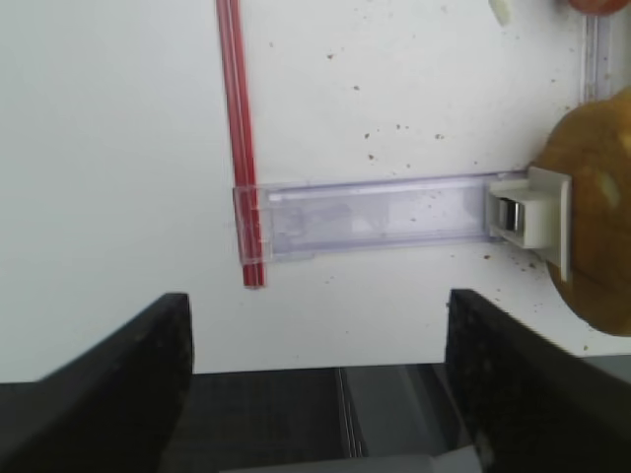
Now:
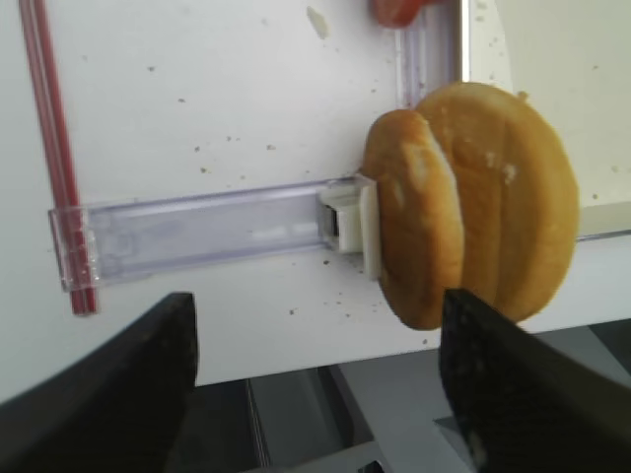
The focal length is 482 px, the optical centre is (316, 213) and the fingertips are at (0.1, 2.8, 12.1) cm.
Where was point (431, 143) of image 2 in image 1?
out of view
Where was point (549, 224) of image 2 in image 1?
out of view
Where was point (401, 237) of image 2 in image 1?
[608, 237]
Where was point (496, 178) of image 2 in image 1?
out of view
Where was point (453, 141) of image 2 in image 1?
out of view
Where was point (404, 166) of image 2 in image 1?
[624, 160]
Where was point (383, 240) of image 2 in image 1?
[572, 238]
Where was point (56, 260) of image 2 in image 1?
[235, 234]
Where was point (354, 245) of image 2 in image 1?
[545, 241]
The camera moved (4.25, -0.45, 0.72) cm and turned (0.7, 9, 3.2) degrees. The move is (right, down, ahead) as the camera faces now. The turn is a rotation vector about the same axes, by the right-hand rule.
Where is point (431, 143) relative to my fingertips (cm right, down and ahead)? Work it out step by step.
In image 1: out of view, so can't triangulate
Estimated depth ≈ 16.6 cm
Right of the camera = (x − centre x) × depth ÷ focal length = (431 − 316) × 16.6 ÷ 482 = 4.0 cm
Down from the camera = (y − centre y) × depth ÷ focal length = (143 − 213) × 16.6 ÷ 482 = -2.4 cm
From the fingertips = (right, down, depth) − fingertips = (4.0, -2.4, 16.6) − (0.1, 2.8, 12.1) = (3.9, -5.2, 4.5) cm
Between the fingers? no
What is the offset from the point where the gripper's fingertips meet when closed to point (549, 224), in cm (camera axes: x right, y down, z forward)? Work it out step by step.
In image 1: out of view, so can't triangulate
Estimated depth ≈ 15.5 cm
Right of the camera = (x − centre x) × depth ÷ focal length = (549 − 316) × 15.5 ÷ 482 = 7.5 cm
Down from the camera = (y − centre y) × depth ÷ focal length = (224 − 213) × 15.5 ÷ 482 = 0.4 cm
From the fingertips = (right, down, depth) − fingertips = (7.5, 0.4, 15.5) − (0.1, 2.8, 12.1) = (7.4, -2.4, 3.4) cm
Between the fingers? no
